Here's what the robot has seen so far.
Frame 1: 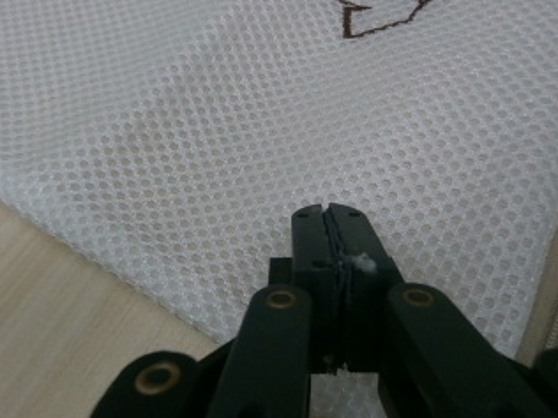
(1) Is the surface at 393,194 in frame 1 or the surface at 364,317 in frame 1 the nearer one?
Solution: The surface at 364,317 in frame 1.
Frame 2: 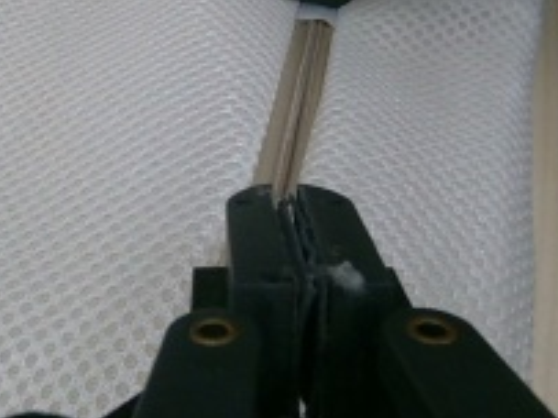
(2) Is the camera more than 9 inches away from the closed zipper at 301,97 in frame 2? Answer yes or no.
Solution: no
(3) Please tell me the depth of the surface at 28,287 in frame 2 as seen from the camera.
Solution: Somewhere near 5.7 inches.
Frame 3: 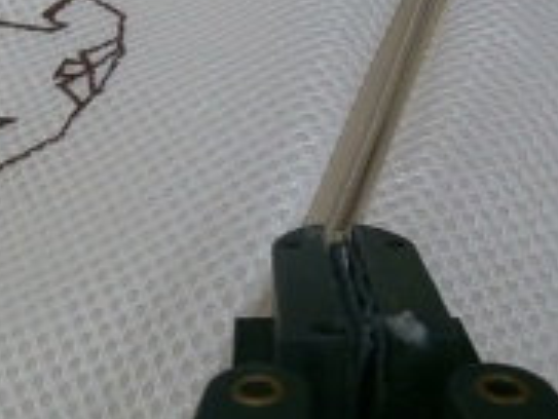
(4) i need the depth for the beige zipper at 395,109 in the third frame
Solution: It's about 7.0 inches away.
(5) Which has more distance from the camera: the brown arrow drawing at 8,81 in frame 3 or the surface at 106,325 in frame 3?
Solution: The brown arrow drawing at 8,81 in frame 3 is the more distant one.
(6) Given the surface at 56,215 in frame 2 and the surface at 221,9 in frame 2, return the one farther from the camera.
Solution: It would be the surface at 221,9 in frame 2.
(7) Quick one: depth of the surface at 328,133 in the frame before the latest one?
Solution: About 6.7 inches from the camera.
